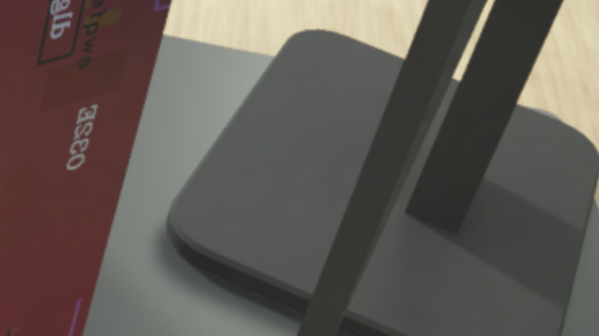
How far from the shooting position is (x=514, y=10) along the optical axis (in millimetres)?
580

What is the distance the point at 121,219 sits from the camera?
0.594m

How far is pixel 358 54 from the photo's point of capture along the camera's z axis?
2.445ft

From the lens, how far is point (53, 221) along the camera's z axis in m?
0.447

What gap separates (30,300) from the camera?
0.464 metres

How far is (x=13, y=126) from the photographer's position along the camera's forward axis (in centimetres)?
40.4

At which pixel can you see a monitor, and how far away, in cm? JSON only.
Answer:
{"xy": [333, 93], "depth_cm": 70.6}

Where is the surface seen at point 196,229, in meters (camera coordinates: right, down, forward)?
(-0.042, 0.025, 0.587)

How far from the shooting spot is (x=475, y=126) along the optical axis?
2.000 feet

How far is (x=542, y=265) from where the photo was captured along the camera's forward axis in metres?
0.638
